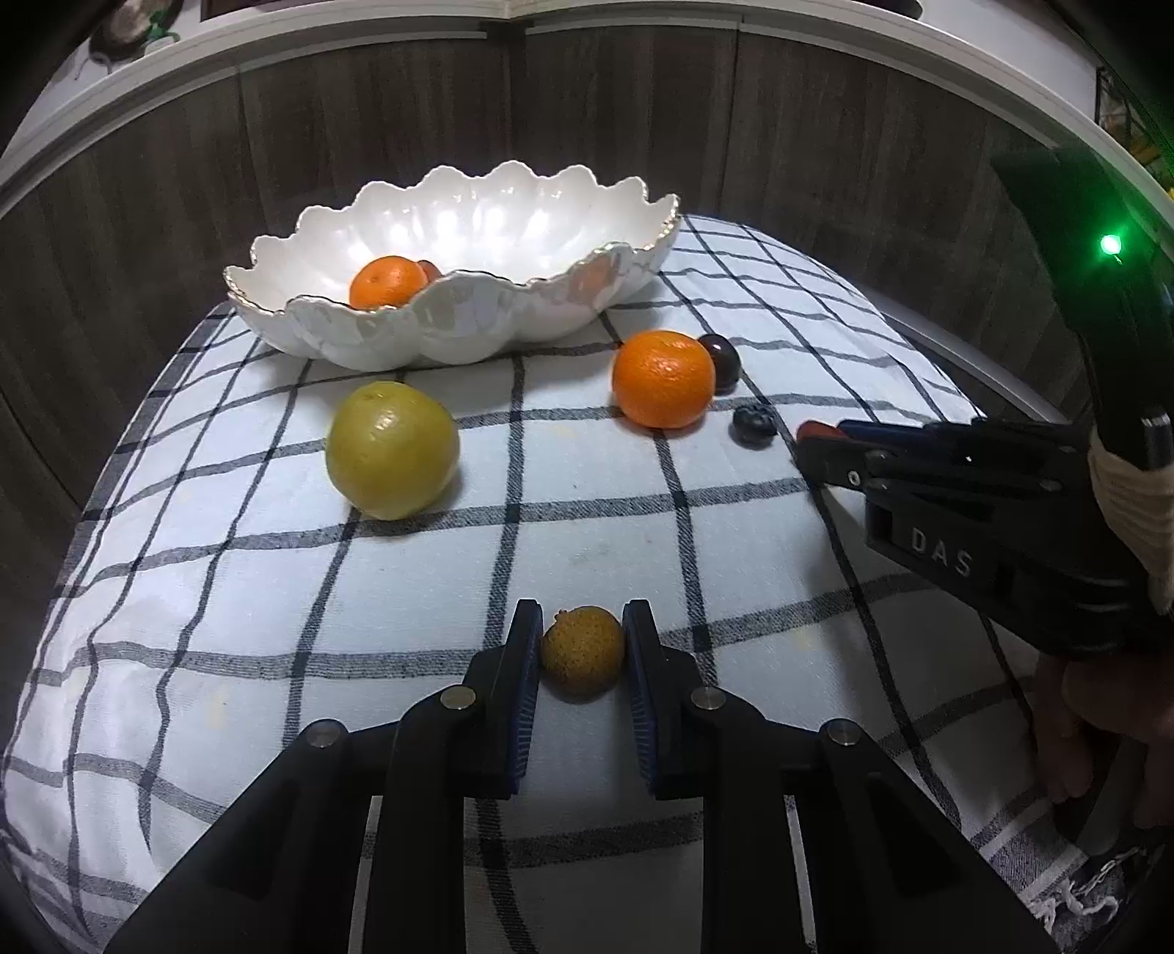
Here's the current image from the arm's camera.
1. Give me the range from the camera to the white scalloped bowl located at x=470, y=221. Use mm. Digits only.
317
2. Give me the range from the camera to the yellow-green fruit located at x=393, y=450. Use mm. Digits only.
129
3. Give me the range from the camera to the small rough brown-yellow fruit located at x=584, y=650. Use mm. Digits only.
104
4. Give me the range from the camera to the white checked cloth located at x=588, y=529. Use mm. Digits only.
154
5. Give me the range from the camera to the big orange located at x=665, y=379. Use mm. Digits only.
168
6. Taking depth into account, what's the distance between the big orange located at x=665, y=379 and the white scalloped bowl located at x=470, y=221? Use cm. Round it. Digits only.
27
